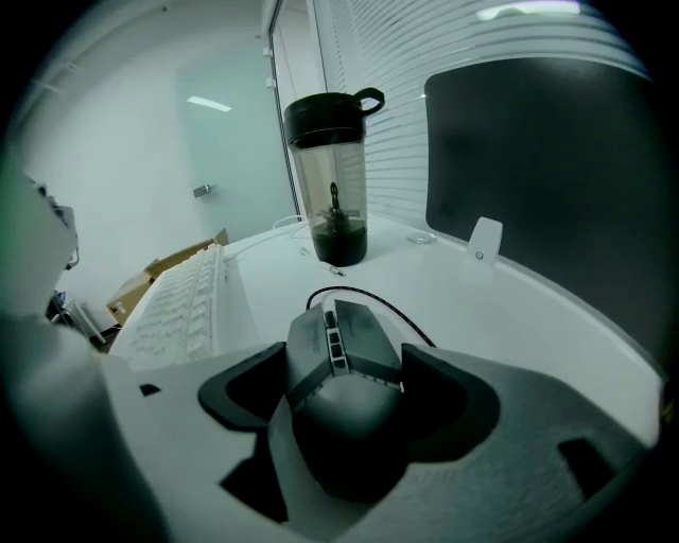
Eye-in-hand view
### Find out if pixel column 331, row 328 is farther than 0.2 m from the camera
(Y/N)
N

### How far away from the viewer does the dark angular computer mouse at pixel column 341, row 350 sit? Answer "unknown" if you can't see it.
0.093 m

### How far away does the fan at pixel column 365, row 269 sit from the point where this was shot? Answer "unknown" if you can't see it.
unknown

### Guess how far pixel column 292, row 245 is from the lens.
0.300 m

